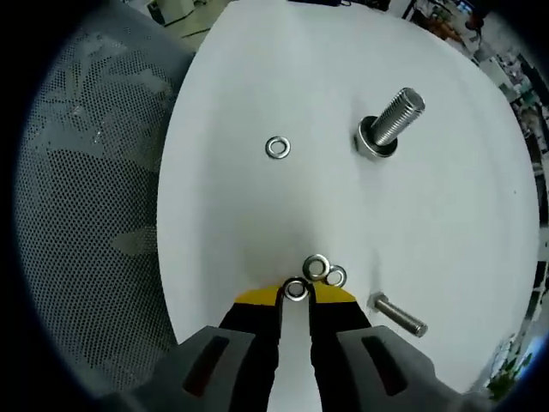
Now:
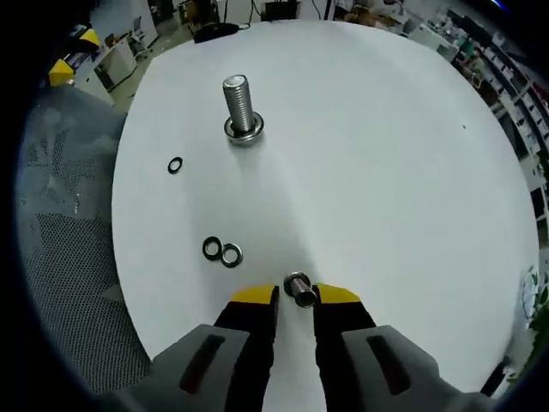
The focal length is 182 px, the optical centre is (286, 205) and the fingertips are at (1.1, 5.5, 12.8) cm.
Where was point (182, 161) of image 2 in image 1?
[287, 146]
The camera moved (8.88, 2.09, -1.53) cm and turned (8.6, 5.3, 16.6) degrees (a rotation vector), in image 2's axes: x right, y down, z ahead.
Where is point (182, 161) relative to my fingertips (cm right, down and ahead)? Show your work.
Same point in image 1: (287, 146)
Lens distortion: too large to triangulate
Depth by eye: about 16.0 cm
Right of the camera: about -10.8 cm
Down from the camera: about -4.6 cm
Offset = (right, down, depth) - fingertips = (-10.8, -4.6, 16.0) - (1.1, 5.5, 12.8) = (-11.9, -10.1, 3.2) cm
Is that point where the fingertips would close? no
